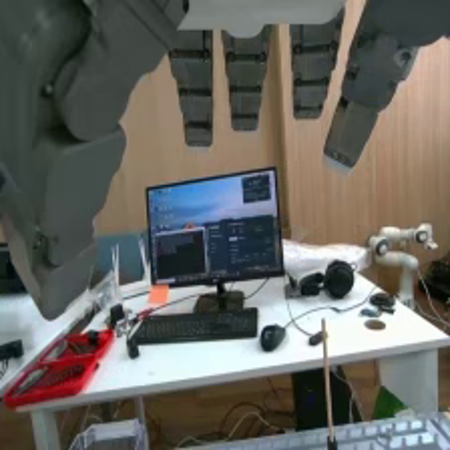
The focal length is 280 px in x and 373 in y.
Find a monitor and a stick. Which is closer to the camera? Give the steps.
Monitor: at (219, 230), depth ≈ 110.7 cm
Stick: at (330, 416), depth ≈ 37.3 cm
Compare the depths: 37.3 < 110.7
Answer: stick
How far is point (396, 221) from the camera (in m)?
2.738
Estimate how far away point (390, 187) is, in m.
2.706
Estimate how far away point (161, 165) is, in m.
2.796
